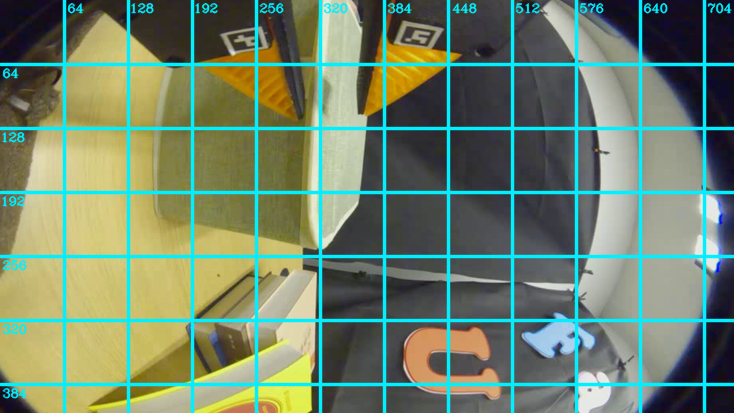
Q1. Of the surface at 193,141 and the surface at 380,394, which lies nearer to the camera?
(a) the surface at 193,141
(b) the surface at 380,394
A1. (a)

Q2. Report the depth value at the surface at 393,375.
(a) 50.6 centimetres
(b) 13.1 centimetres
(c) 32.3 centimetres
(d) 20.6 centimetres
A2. (a)

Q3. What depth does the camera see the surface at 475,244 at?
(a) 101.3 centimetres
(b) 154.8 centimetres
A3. (a)

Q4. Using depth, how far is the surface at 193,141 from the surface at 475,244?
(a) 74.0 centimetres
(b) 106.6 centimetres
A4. (b)

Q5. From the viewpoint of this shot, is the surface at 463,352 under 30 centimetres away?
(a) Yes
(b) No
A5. (b)

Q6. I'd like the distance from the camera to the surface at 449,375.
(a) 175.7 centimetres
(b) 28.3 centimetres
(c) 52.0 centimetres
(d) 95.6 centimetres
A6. (c)

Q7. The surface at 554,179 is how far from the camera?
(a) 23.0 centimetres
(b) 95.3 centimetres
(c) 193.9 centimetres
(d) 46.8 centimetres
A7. (b)

